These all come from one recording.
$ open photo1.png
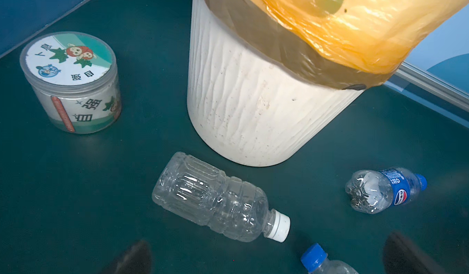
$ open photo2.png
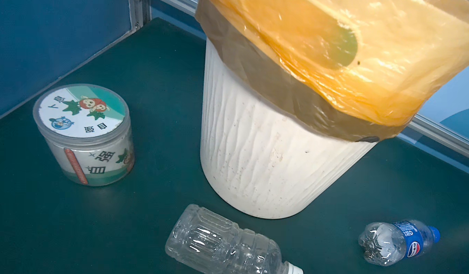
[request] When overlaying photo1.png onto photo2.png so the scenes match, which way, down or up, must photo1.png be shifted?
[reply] Down
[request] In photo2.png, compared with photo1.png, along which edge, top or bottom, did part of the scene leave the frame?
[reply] Bottom
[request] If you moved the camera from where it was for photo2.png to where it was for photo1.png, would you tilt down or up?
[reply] Down
